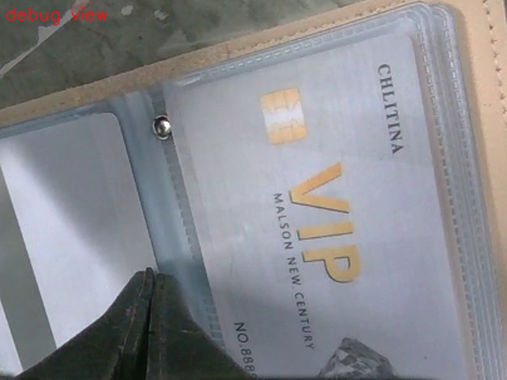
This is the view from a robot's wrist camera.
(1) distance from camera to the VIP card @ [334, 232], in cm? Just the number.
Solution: 12
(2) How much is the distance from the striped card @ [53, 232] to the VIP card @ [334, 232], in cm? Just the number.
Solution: 8
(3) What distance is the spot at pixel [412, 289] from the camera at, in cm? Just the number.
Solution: 12
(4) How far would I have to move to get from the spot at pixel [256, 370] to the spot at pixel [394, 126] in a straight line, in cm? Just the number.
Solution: 7
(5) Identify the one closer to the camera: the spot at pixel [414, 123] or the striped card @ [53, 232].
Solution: spot at pixel [414, 123]
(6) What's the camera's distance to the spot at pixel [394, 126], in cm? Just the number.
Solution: 12
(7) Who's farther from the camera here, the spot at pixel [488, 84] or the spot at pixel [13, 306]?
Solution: spot at pixel [13, 306]
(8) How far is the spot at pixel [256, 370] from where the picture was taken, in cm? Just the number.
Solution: 14
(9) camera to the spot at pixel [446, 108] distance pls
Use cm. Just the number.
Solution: 12
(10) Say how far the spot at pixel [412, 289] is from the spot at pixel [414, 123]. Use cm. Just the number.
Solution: 4
